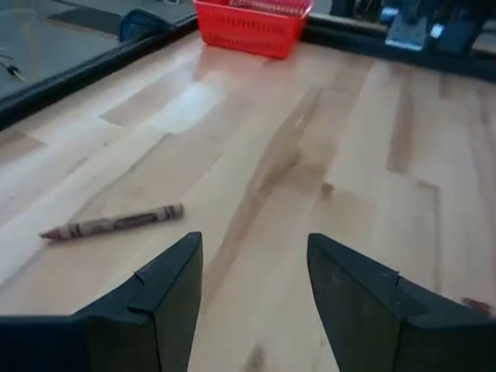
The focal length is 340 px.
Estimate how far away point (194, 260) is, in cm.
8.7
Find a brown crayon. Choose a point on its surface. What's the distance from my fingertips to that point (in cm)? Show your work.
Where the fingertips would meet: pixel (257, 247), depth ≈ 11.0 cm
Brown crayon: pixel (116, 221), depth ≈ 22.0 cm
Ahead = object depth − fingertip depth = 22.0 − 11.0 = 11.0 cm
Right of the fingertips ≈ -8.2 cm
Down from the fingertips ≈ 0.2 cm
Total distance = √(ahead² + right² + down²) = √(11.0² + (-8.2)² + 0.2²) = 13.7 cm
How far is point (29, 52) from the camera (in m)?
2.54
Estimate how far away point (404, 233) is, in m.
0.23
